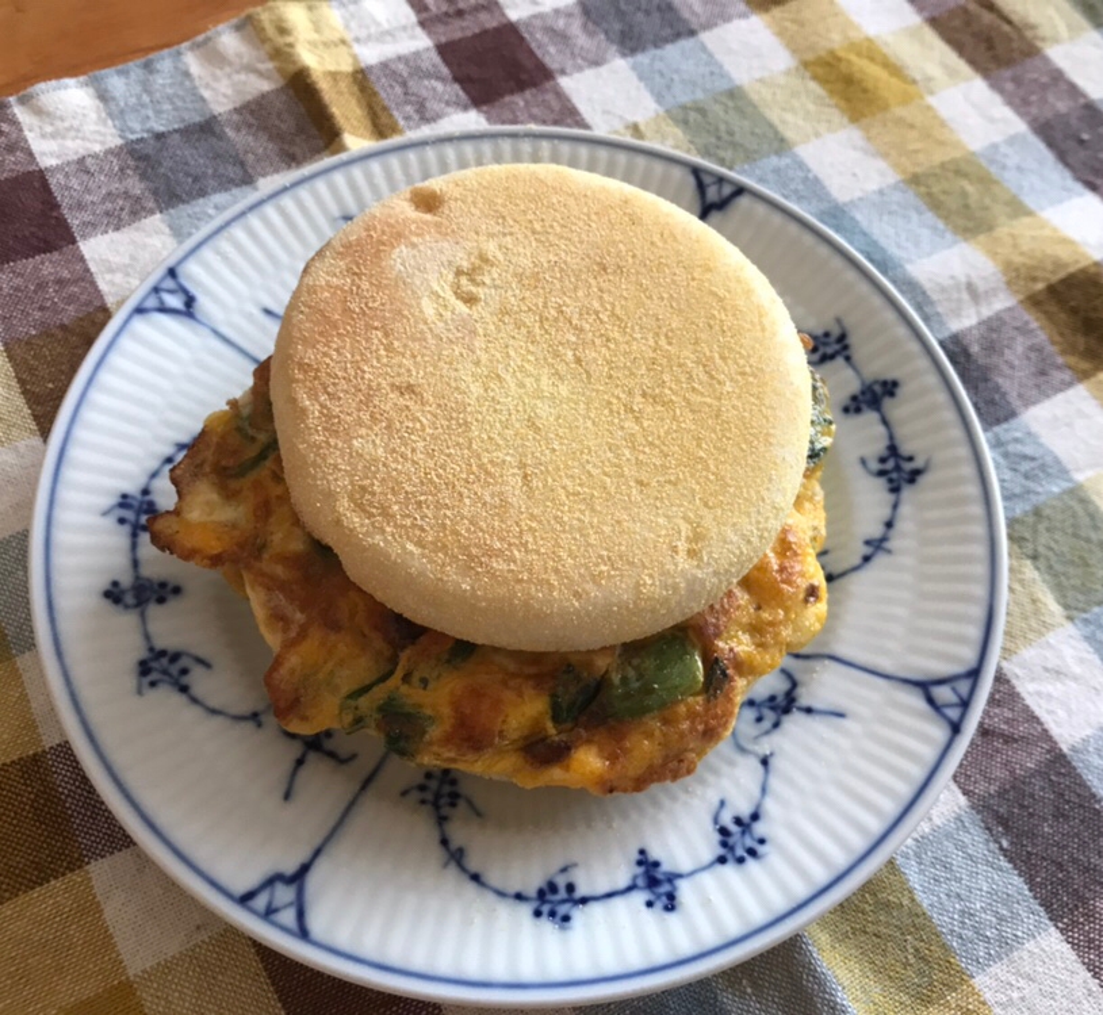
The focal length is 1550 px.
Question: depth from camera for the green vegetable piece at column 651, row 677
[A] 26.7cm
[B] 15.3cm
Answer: A

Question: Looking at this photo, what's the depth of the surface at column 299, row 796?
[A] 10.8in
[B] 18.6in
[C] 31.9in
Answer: A

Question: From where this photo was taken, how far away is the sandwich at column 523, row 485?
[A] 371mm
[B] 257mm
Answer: B

